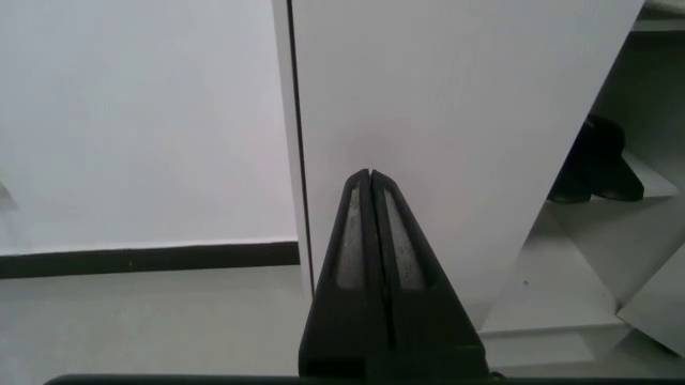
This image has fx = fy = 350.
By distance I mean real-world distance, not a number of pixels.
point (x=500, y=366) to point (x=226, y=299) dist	54.1 centimetres
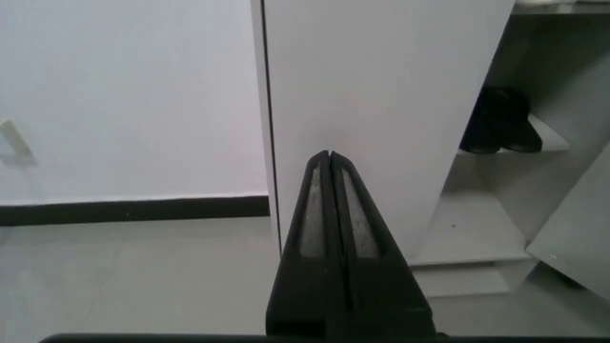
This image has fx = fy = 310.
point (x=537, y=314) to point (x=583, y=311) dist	10.7 centimetres
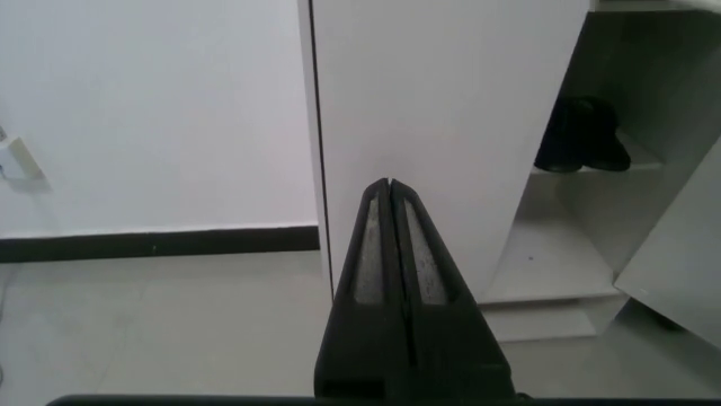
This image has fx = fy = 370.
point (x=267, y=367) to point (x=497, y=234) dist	46.9 centimetres
